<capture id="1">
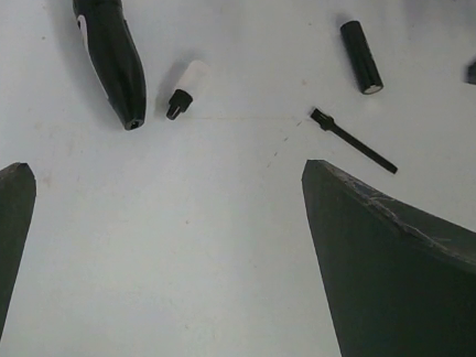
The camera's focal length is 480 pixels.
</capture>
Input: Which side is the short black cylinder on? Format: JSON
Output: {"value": "right"}
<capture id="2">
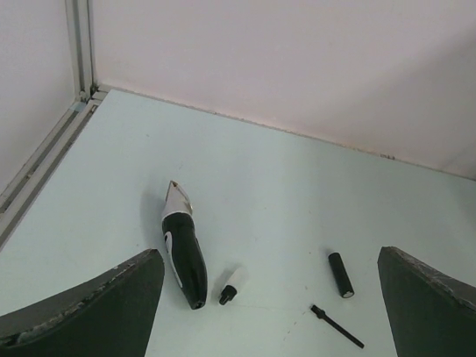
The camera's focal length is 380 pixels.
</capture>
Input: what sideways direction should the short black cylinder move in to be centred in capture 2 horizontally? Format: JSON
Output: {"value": "left"}
